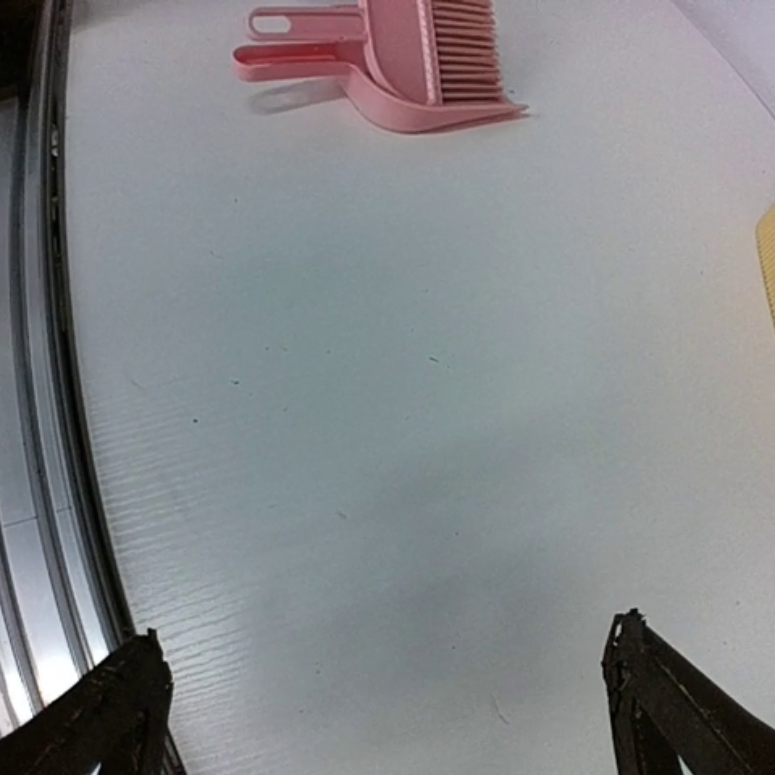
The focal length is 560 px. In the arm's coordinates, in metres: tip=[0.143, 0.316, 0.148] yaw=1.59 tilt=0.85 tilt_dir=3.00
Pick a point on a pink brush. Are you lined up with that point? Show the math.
Pink brush: at (412, 60)
Where the gripper would land if lowered vertically: (327, 628)
Error right in the image ≈ 0.044 m
Error up in the image ≈ 0.339 m
Image right, in the arm's axes = (cos(yaw), sin(yaw)) = (cos(1.59), sin(1.59)) = (-0.019, 1.000)
Image up, in the arm's axes = (-sin(yaw), cos(yaw)) = (-1.000, -0.019)
Move = error right * image right + error up * image up = 0.044 * (-0.019, 1.000) + 0.339 * (-1.000, -0.019) = (-0.340, 0.038) m
Goal = tip + move = (0.143, 0.316) + (-0.340, 0.038) = (-0.197, 0.354) m
Length of the move = sqrt((-0.340)^2 + 0.038^2) = 0.342 m
Lined up (within 0.02 m)? 0.342 >= 0.02, so no
